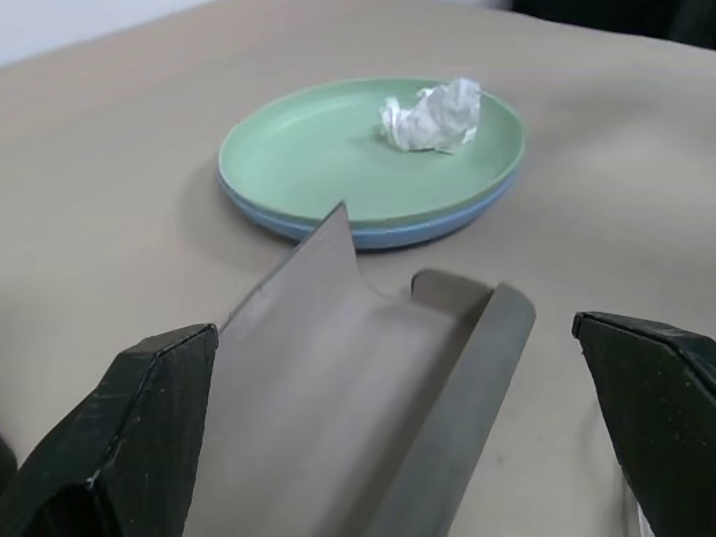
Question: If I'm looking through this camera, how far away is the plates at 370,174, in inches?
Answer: Its depth is about 13.5 inches.

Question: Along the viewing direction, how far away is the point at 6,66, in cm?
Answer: I'd estimate 53.7 centimeters.

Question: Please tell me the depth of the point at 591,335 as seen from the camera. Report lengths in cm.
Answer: The point at 591,335 sits about 10.2 centimeters away.

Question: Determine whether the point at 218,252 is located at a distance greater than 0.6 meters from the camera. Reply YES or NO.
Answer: NO.

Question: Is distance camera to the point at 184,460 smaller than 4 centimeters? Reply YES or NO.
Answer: NO.

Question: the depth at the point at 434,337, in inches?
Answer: Looks like 9.0 inches.

